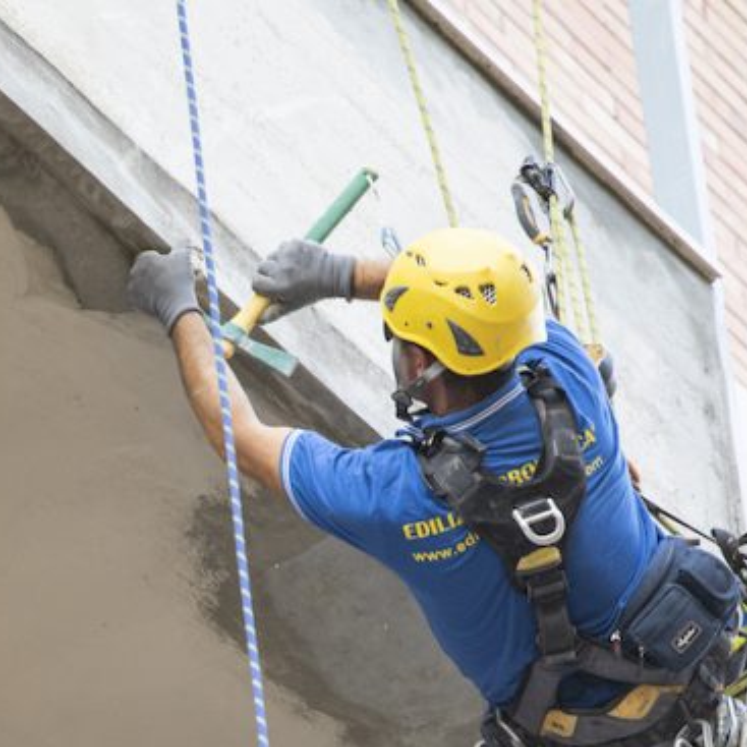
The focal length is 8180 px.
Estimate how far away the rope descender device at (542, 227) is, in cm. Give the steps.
Opposite edges: (517, 169), (569, 312)
Physical size ≈ 32.9 cm
Size in pixels = √((569 - 517)² + (312 - 169)²) = 152 px
Depth = focal length · physical size / size in pixels = 8180 · 32.9 / 152 = 1770.5 cm
